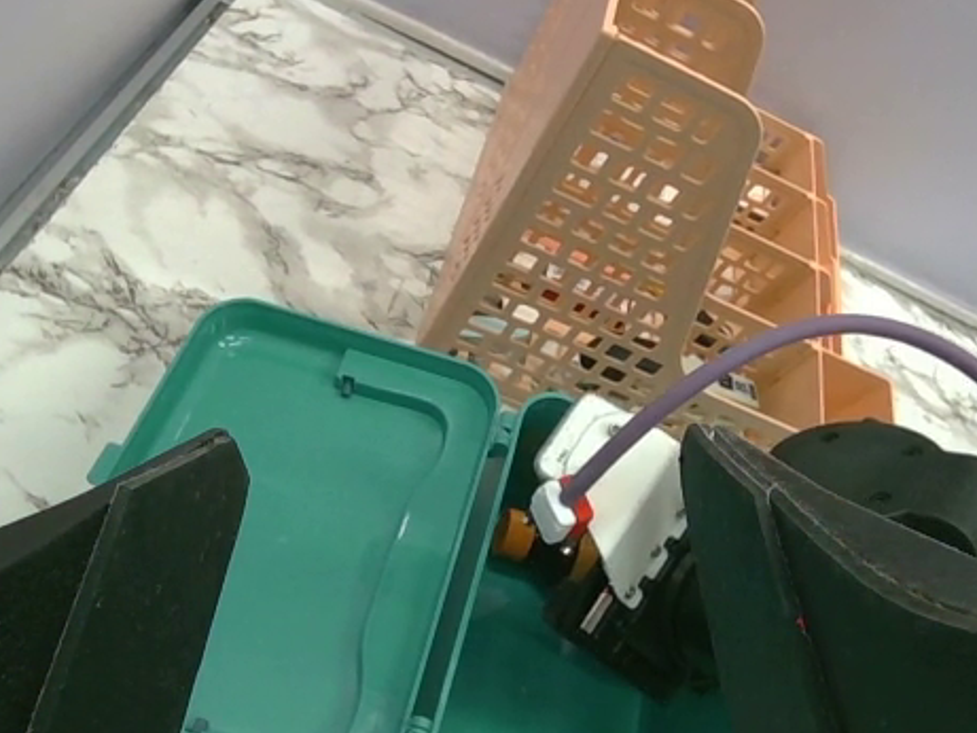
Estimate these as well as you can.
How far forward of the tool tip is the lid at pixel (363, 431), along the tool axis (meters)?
approximately 0.149 m

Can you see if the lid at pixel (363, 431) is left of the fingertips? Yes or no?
yes

